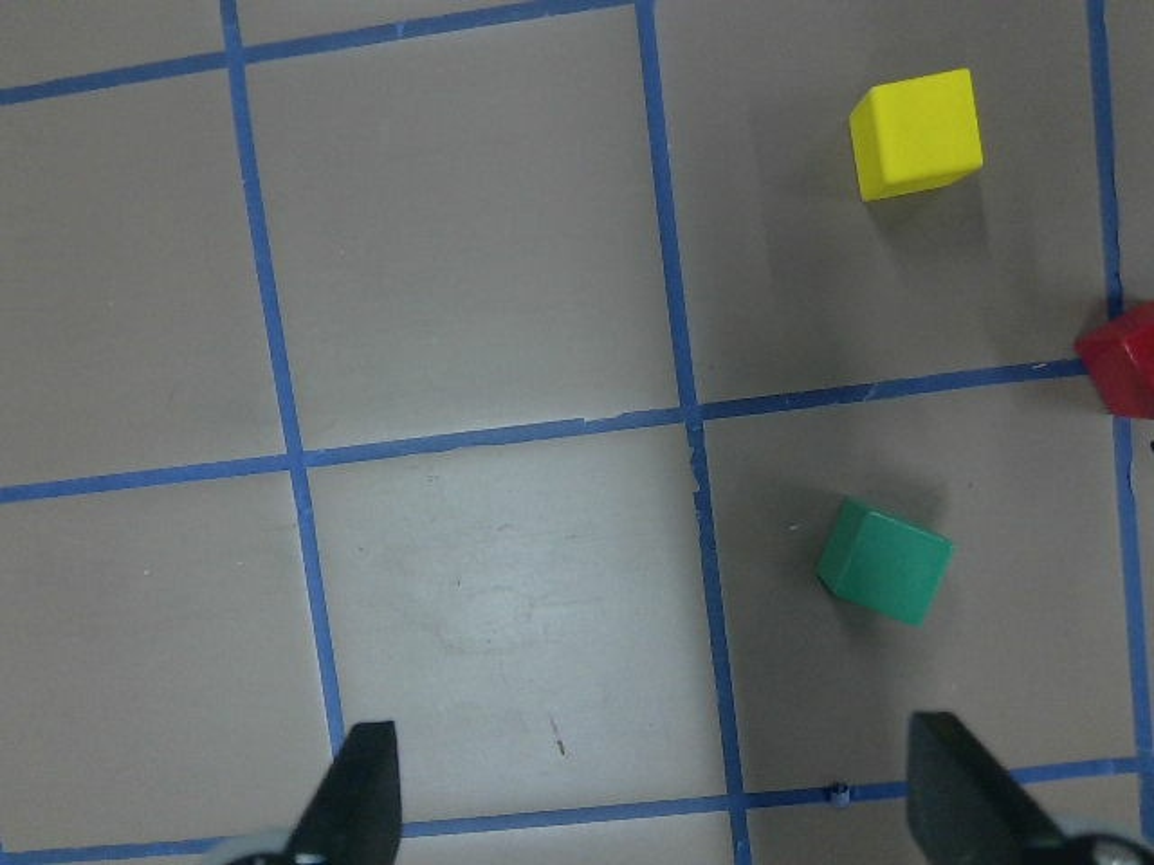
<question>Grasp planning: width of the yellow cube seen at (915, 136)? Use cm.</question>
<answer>~6 cm</answer>
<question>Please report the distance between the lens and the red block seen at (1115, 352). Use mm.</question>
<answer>~434 mm</answer>
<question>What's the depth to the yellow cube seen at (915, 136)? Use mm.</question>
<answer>~420 mm</answer>
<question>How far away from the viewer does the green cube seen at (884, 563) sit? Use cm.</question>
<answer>~45 cm</answer>
